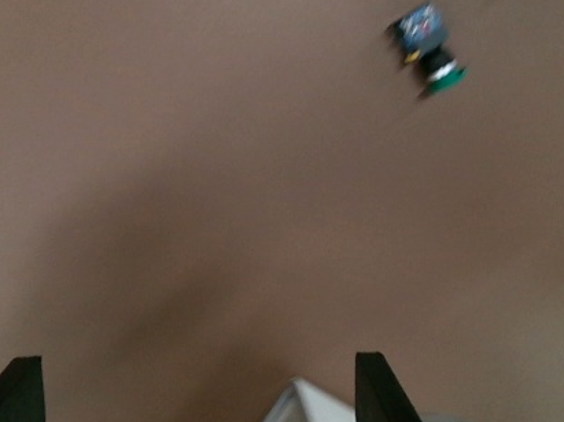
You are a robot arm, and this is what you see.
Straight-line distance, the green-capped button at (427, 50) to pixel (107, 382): 462 millimetres.
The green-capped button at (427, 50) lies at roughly 489 millimetres from the camera.
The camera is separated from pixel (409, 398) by 616 millimetres.
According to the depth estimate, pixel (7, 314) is 521 millimetres from the camera.
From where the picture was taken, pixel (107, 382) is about 557 millimetres away.
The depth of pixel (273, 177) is 529 millimetres.
